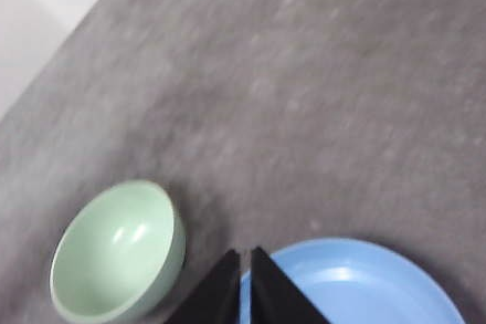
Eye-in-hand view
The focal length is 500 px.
To move the green bowl at (118, 252) to the centre of the picture, should it be slid right or left? Right.
Would it be wrong to say the green bowl at (118, 252) is in the left half of the picture? No.
